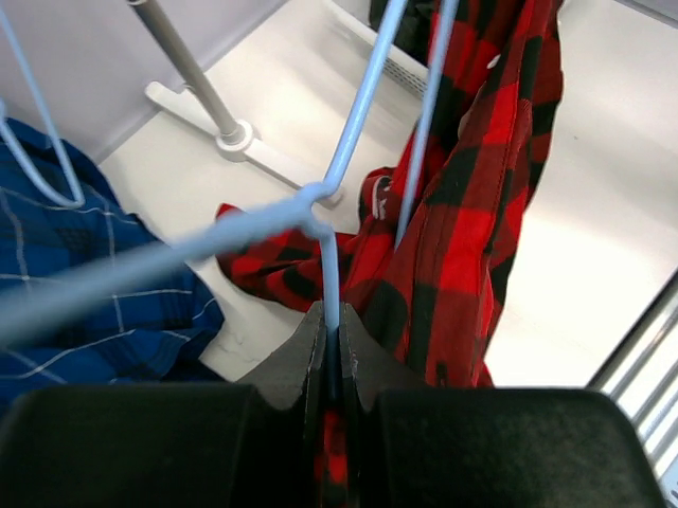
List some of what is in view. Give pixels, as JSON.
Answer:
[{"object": "hanger", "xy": [360, 106]}]

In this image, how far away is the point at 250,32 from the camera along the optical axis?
69.8 centimetres

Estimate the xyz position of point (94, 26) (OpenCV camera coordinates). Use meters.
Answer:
(-0.323, -0.304, 0.536)

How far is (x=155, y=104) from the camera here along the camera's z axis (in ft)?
2.147

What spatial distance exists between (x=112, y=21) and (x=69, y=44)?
0.065 metres

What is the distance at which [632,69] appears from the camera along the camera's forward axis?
57.5 centimetres

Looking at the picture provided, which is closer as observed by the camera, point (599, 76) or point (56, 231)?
point (56, 231)

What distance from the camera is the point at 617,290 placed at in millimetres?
481

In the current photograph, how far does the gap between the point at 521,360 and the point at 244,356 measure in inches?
12.92

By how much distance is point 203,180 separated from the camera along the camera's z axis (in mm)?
603

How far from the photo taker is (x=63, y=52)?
529 mm

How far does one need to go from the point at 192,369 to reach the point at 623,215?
55.9 cm

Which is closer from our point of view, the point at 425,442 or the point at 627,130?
the point at 425,442

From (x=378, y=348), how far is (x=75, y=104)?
2.182 ft

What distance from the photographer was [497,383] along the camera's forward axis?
464 mm

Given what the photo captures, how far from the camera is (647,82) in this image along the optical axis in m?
0.565

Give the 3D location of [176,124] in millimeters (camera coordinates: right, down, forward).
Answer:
(-258, -210, 645)

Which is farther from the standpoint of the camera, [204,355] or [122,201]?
[122,201]
